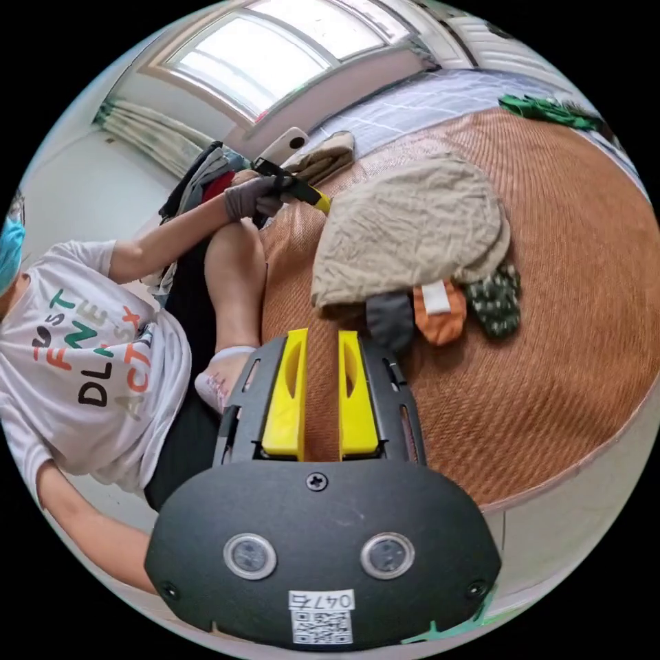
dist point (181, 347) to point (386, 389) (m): 0.369
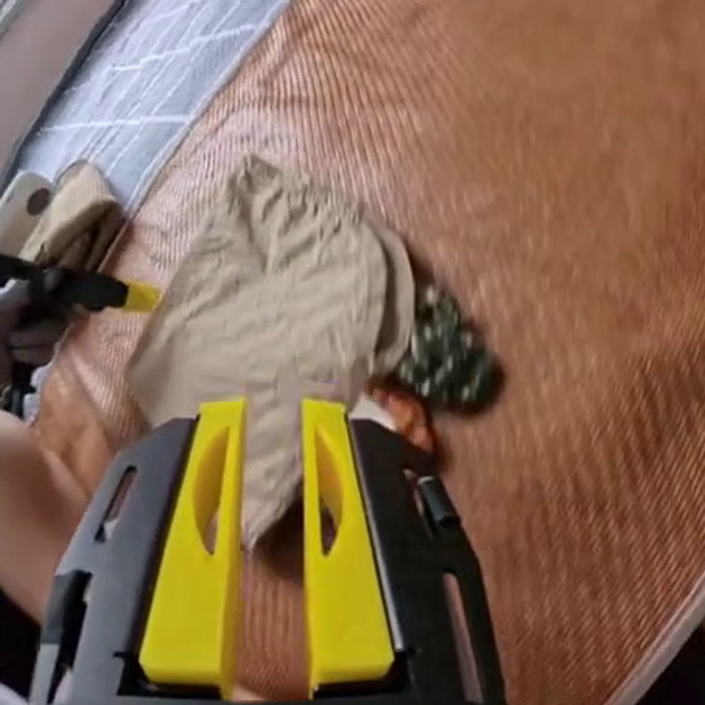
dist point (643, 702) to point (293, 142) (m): 0.513
